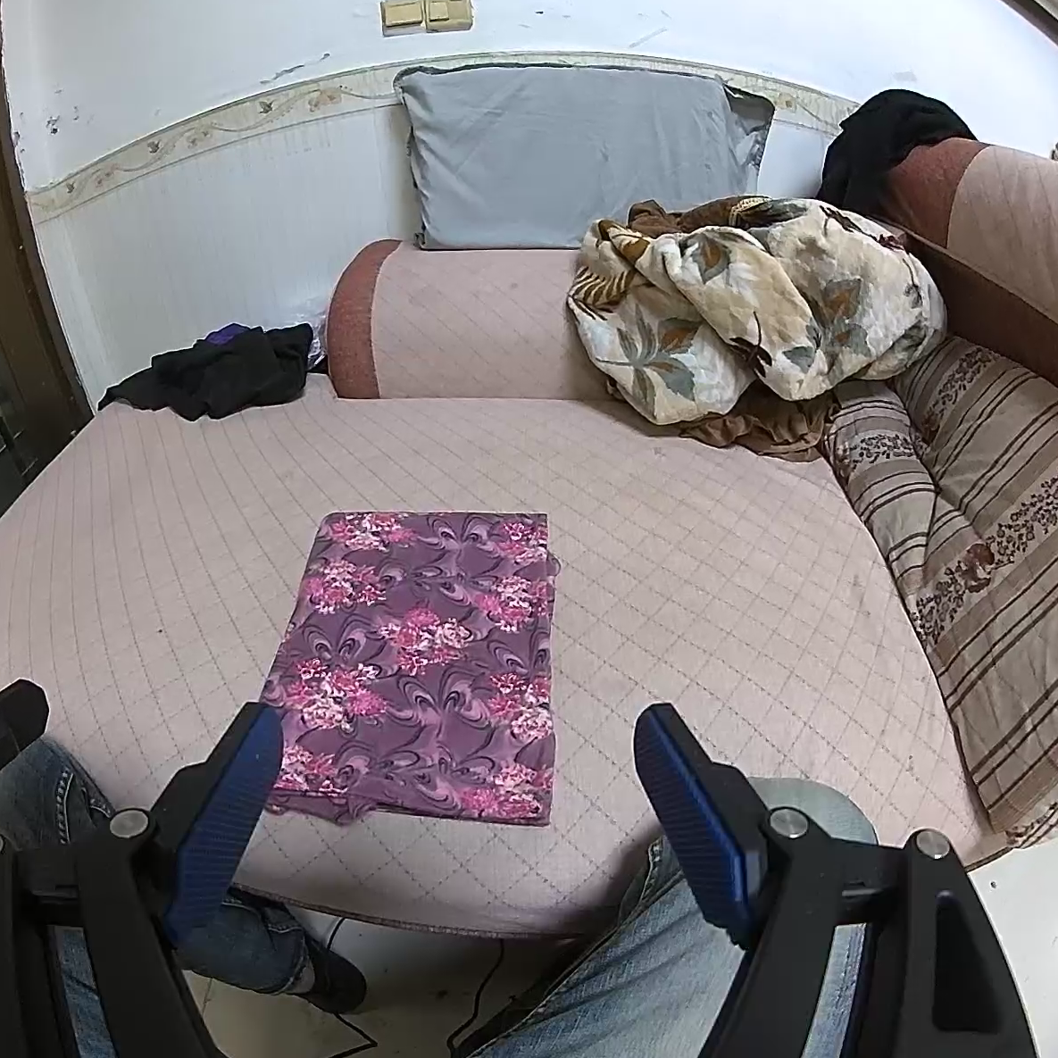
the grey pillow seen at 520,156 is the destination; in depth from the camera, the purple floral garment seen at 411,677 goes farther
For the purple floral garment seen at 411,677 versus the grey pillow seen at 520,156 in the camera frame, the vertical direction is down.
